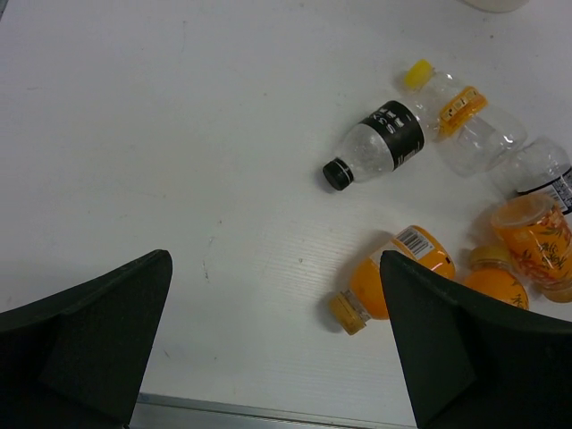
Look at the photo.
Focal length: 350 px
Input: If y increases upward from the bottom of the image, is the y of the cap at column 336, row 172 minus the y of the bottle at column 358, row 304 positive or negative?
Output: Positive.
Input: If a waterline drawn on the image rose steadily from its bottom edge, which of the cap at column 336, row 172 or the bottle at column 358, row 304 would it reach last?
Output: The cap.
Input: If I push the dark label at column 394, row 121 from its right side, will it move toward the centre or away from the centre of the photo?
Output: Toward the centre.
